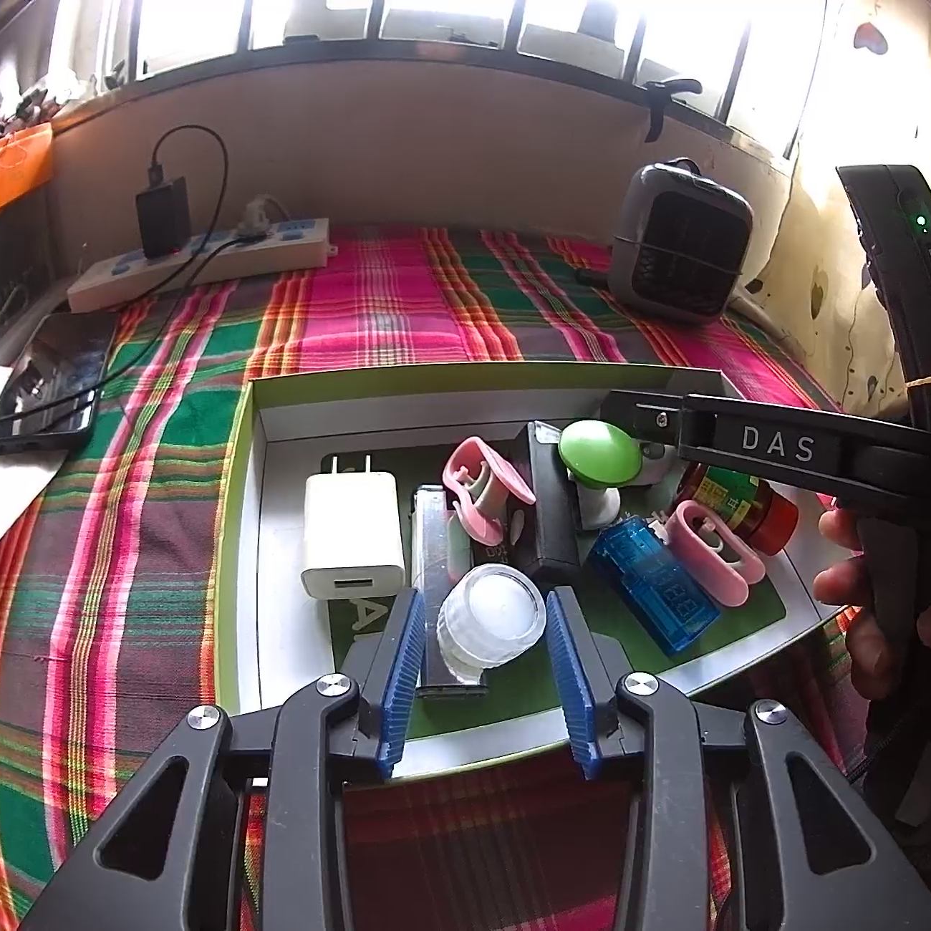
Q1. What is the depth value of the green lid?
(1) 13 in
(2) 6 in
A1. (2) 6 in

Q2. Can you tell whether the white charger is broader than 3 in?
(1) Yes
(2) No
A2. (2) No

Q3. Measure how far the power strip at column 297, row 243 and the green lid at column 596, row 450 are from each other.
(1) 12 in
(2) 37 in
(3) 21 in
A3. (1) 12 in

